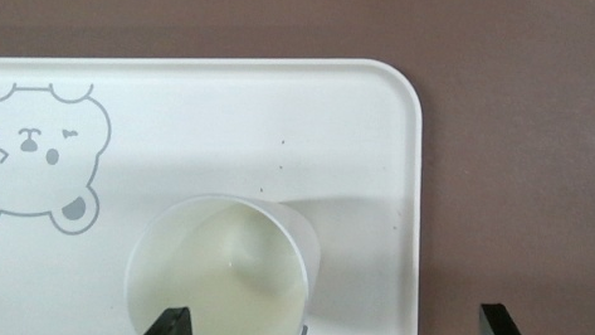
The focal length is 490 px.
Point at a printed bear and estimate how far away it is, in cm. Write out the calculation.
Location: (33, 144)
Opposite edges: (34, 215), (36, 88)
Apparent span = √((36 − 34)² + (215 − 88)²) = 127 px
True span ≈ 7.7 cm
Distance from the camera = focal length × true span ÷ apparent span = 490 × 7.7 ÷ 127 = 29.7 cm
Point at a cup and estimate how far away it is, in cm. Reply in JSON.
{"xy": [234, 260], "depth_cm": 27.7}
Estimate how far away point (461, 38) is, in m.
0.276
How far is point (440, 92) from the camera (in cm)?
27.5
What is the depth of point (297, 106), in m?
0.278
